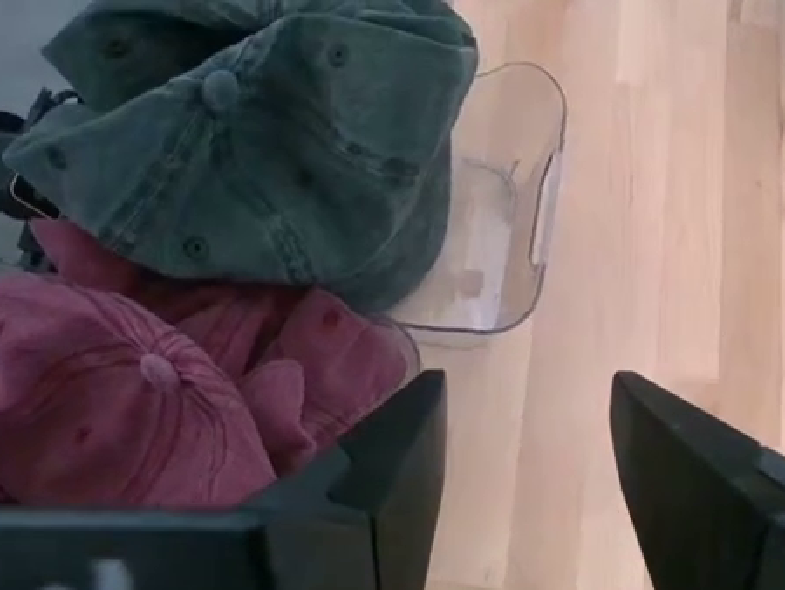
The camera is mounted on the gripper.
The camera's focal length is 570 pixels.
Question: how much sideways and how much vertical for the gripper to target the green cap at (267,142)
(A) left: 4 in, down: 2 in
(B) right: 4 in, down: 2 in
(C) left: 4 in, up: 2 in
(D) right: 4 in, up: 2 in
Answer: C

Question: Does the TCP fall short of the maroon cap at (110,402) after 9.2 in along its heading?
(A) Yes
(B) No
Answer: B

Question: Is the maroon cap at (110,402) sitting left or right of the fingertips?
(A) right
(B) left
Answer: B

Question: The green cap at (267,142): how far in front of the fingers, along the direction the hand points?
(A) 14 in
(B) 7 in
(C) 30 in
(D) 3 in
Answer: B

